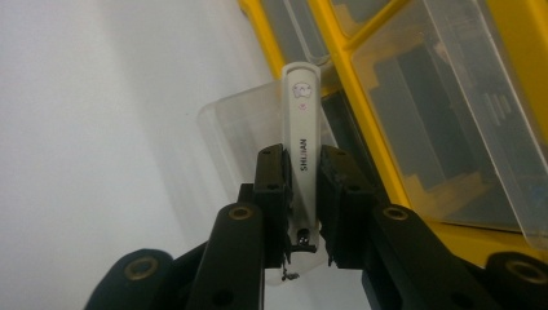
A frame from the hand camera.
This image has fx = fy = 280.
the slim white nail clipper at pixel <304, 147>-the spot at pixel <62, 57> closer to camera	The slim white nail clipper at pixel <304, 147>.
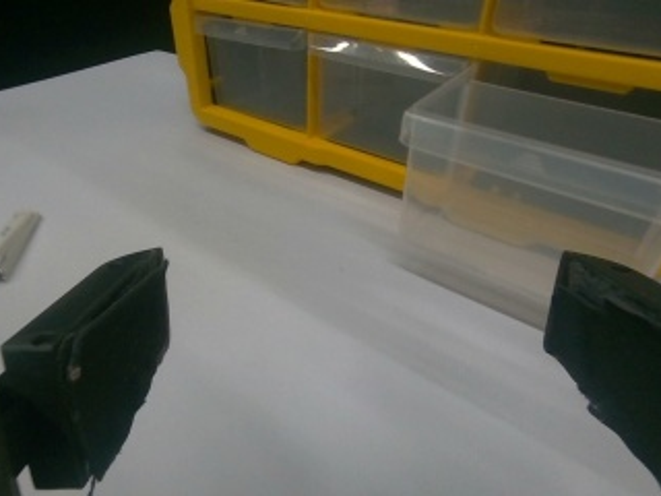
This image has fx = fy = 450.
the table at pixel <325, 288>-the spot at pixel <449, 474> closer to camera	The spot at pixel <449, 474>.
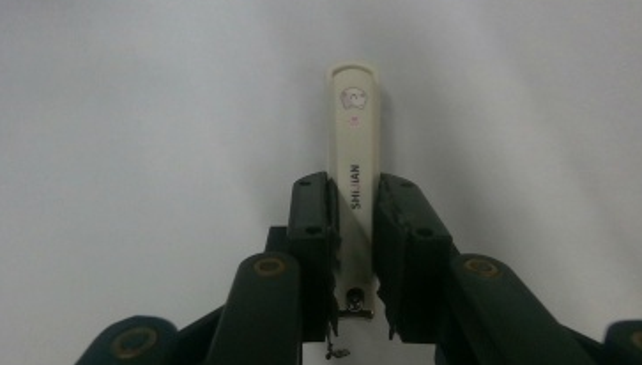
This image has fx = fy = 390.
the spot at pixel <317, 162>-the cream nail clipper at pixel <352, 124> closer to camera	The cream nail clipper at pixel <352, 124>.
